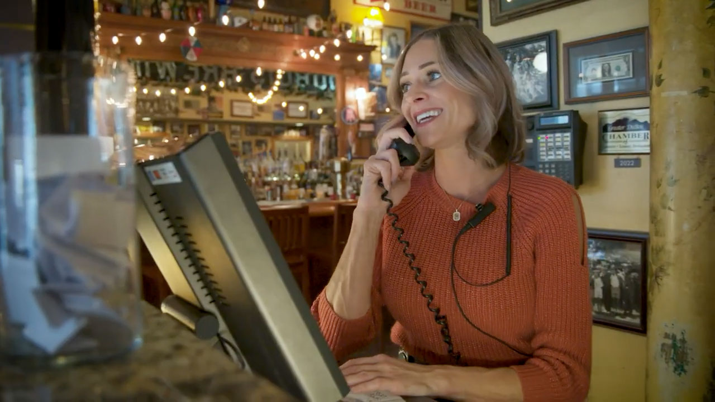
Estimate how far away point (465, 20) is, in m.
6.934
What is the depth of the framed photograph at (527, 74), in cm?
250.8
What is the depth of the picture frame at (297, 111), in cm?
660.5
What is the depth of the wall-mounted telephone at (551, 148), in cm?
234.6
